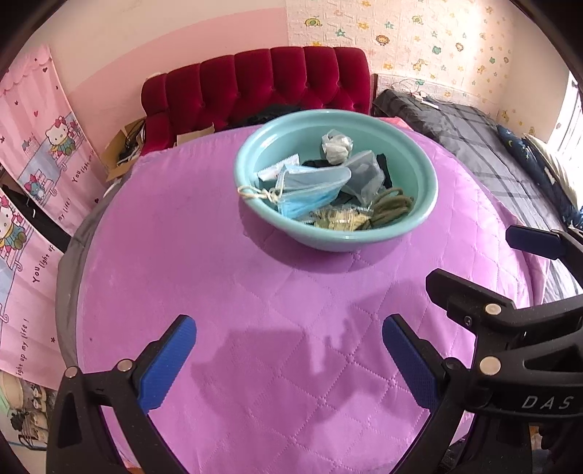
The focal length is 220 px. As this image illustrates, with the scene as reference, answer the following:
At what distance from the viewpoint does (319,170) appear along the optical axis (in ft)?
0.811

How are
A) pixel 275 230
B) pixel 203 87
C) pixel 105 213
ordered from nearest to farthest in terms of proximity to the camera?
pixel 275 230 → pixel 105 213 → pixel 203 87

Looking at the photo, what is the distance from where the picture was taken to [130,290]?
0.281 meters

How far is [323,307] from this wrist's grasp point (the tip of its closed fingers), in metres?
0.143

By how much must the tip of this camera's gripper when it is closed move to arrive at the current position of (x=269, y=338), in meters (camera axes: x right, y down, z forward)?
(-0.021, 0.066, 0.117)

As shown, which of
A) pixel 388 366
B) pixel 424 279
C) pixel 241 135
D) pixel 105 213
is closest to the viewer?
pixel 388 366

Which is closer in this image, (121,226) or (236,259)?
(236,259)

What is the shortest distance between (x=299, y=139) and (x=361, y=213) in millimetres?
183

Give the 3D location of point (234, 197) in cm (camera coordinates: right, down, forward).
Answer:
(-8.9, -9.2, 36.1)

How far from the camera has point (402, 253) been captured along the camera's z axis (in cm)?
28.8

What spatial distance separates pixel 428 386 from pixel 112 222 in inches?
20.17

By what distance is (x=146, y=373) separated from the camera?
6.4 cm

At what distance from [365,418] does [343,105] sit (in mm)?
1303

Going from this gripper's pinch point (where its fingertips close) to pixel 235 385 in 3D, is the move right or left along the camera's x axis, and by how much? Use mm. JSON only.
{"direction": "left", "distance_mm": 60}

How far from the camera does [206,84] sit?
0.837m

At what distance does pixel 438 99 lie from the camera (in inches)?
41.29

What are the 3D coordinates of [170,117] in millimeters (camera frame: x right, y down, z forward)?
(-614, -708, 905)

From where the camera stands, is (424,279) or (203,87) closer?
(424,279)

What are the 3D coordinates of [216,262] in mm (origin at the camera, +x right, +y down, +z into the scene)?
(-98, 14, 302)

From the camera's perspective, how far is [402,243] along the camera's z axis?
29.4 cm

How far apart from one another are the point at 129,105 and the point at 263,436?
1627 millimetres

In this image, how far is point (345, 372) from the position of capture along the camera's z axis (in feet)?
0.726

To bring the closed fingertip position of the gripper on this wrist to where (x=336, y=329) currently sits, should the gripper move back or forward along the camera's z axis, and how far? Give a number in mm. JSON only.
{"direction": "forward", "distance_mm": 117}

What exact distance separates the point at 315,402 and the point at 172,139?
48.60 inches

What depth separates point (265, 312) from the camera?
264 millimetres

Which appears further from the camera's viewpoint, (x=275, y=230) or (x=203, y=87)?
(x=203, y=87)

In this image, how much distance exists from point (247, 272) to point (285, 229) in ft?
0.351
